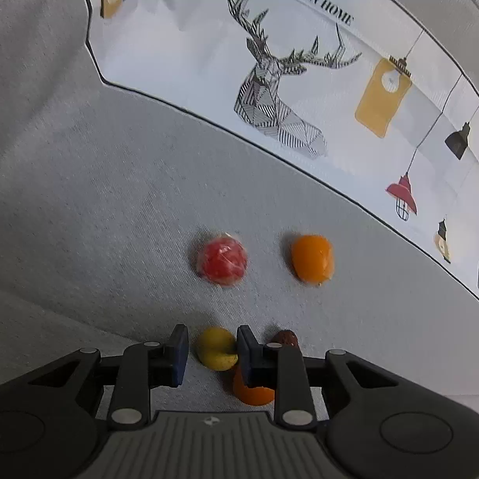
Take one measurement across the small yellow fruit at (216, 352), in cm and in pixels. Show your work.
Real size ≈ 2.7 cm
Edges: (214, 326), (219, 370)
Apparent size = √((219 − 214)² + (370 − 326)²) = 44 px
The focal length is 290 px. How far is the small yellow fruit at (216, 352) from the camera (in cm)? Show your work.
Depth = focal length × real size / apparent size = 290 × 2.7 / 44 = 17.8 cm
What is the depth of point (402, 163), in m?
0.346
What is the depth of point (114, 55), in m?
0.221
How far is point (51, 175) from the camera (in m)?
0.174
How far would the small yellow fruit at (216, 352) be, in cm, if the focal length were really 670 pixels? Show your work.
Depth = focal length × real size / apparent size = 670 × 2.7 / 44 = 41.1 cm
